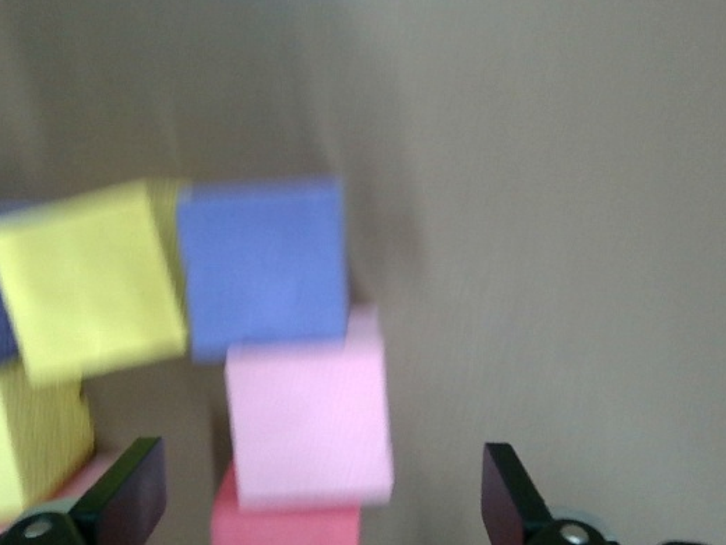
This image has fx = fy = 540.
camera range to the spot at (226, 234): 0.196 metres.
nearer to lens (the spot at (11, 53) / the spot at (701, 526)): The spot at (11, 53).
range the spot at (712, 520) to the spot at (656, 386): 0.080 metres.
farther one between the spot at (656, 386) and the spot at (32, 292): The spot at (656, 386).
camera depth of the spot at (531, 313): 0.260 metres.
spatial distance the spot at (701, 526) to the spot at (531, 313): 0.145 metres.
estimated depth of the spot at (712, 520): 0.277 metres.
